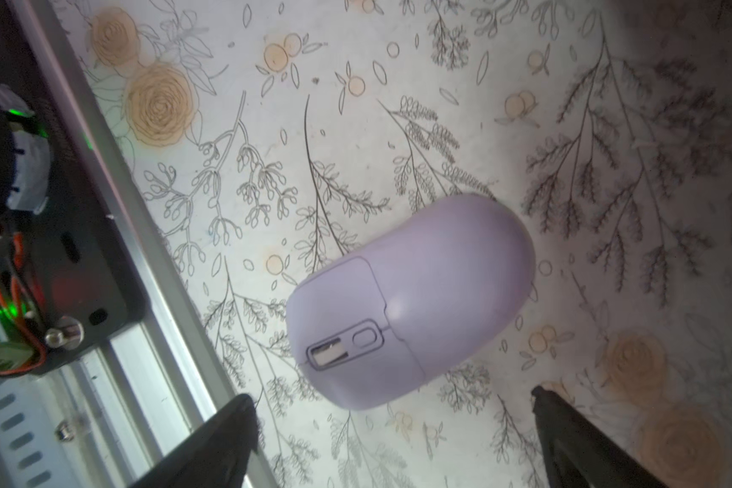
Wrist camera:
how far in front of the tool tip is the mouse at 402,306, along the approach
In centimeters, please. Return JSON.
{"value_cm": 2.1}
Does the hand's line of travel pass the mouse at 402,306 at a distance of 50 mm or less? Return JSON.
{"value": true}
